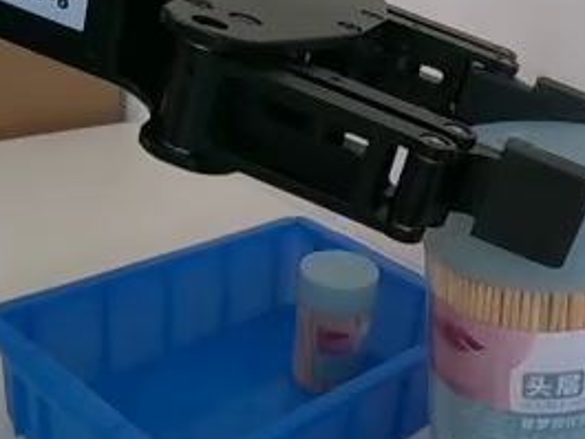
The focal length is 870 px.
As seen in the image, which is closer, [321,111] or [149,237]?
[321,111]

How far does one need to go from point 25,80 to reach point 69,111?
0.188ft

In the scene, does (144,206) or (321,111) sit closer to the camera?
(321,111)

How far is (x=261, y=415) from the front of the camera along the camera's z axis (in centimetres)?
53.8

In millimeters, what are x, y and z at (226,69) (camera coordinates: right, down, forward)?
(-10, -25, 148)

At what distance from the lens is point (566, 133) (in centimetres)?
18.2

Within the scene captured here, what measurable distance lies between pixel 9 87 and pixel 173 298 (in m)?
0.411

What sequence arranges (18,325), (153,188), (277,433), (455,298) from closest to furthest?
(455,298) < (277,433) < (18,325) < (153,188)

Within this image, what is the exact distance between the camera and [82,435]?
0.445 metres

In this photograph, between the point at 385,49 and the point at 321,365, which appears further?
the point at 321,365

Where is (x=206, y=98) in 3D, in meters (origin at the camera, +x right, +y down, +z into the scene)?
(-0.014, -0.020, 0.150)

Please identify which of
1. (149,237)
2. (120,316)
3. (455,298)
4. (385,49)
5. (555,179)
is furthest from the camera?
(149,237)

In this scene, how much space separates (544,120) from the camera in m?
0.198

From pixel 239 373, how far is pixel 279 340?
4.5 cm

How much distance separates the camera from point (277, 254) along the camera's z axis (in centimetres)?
61.7

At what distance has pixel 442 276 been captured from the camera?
17.2 cm

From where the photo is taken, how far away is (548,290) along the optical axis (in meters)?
0.158

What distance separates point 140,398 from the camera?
542 millimetres

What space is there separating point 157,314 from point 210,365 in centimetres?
4.8

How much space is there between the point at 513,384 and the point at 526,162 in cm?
5.2

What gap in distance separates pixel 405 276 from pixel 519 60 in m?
0.178

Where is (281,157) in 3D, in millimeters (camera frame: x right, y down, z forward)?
(-1, -10, 151)

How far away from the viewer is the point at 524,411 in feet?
0.564
